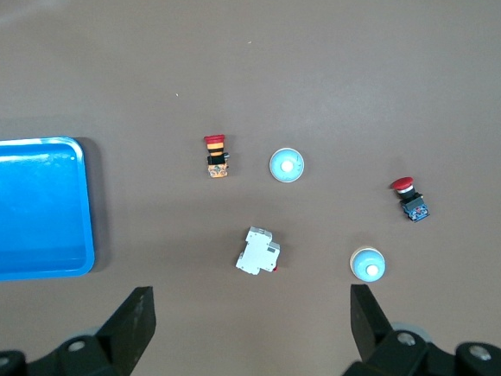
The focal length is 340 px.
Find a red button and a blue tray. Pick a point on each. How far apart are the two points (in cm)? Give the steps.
Red button: pixel (403, 183), depth ≈ 60.8 cm
Blue tray: pixel (44, 241), depth ≈ 65.0 cm
Offset in the image plane ≈ 69.7 cm
Depth offset = 65.0 - 60.8 = 4.2 cm
Total distance = √(offset in the image plane² + depth offset²) = √(69.7² + 4.2²) = 69.8 cm
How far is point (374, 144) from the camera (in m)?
0.628
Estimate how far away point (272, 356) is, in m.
0.664
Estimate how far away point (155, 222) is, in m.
0.647
